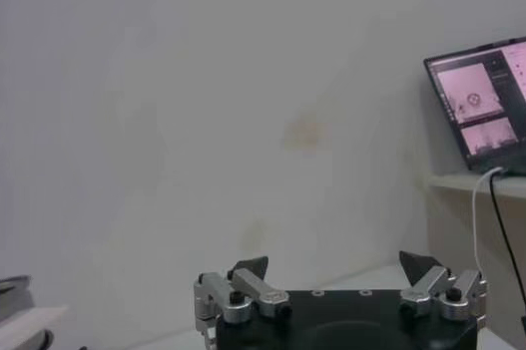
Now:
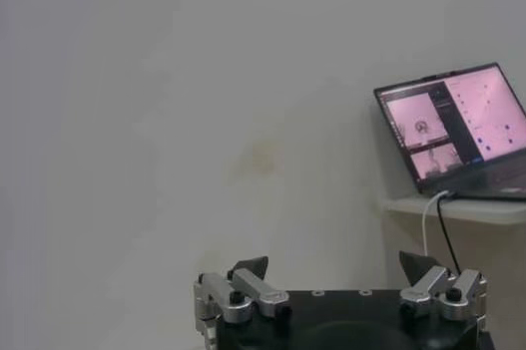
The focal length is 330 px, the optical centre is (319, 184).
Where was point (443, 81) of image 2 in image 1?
[501, 50]
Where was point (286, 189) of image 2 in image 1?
[330, 163]
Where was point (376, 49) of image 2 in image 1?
[428, 16]
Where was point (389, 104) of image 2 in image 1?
[440, 75]
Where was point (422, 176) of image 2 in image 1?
[472, 152]
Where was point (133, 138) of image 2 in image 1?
[184, 109]
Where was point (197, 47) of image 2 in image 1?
[244, 17]
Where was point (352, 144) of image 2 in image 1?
[399, 117]
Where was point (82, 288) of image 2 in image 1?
[140, 250]
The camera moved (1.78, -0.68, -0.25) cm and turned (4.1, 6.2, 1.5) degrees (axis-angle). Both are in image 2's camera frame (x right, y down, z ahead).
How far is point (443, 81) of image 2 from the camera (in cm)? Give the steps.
Same point in image 1: (501, 50)
Lens distortion: small
Corrected for the turn = (501, 50) rotated by (-4.1, -6.2, -1.5) degrees = (450, 79)
Shift in x = 450 - 443 = 7 px, too small to triangulate
Depth: about 80.3 cm
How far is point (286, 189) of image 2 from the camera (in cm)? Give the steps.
Same point in image 1: (330, 163)
Lens distortion: small
Corrected for the turn = (330, 163) rotated by (-4.1, -6.2, -1.5) degrees = (294, 187)
Shift in x = 294 - 286 = 8 px, too small to triangulate
Depth: about 70.5 cm
